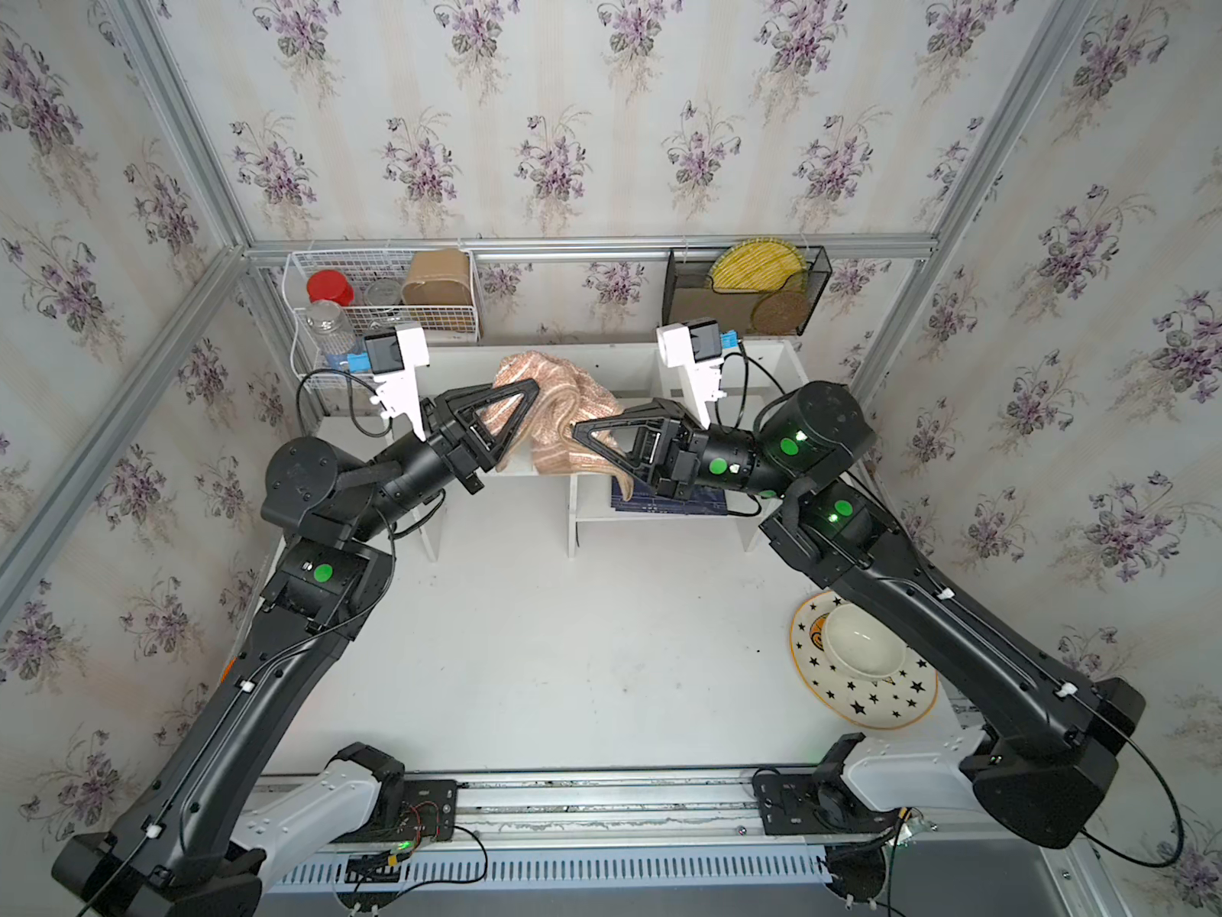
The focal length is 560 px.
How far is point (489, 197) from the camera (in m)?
0.929
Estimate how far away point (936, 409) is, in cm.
103.2
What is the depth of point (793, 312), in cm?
99.2
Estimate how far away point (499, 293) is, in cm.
106.5
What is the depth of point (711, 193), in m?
0.933
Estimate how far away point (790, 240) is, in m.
0.947
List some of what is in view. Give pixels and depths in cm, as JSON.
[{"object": "yellow woven mat", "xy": [749, 267], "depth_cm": 96.7}, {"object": "brown cardboard box", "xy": [443, 277], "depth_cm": 88.4}, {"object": "round brown woven coaster", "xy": [777, 312], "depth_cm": 99.1}]
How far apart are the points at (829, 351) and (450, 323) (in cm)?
77.4
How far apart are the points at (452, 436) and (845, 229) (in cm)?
87.4
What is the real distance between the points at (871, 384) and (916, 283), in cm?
24.1
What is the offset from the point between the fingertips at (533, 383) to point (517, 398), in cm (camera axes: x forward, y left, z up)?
-0.7, 1.4, -1.4
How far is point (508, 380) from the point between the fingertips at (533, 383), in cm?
2.4
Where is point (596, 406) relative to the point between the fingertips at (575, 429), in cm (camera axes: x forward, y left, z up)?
-0.1, -1.8, 2.1
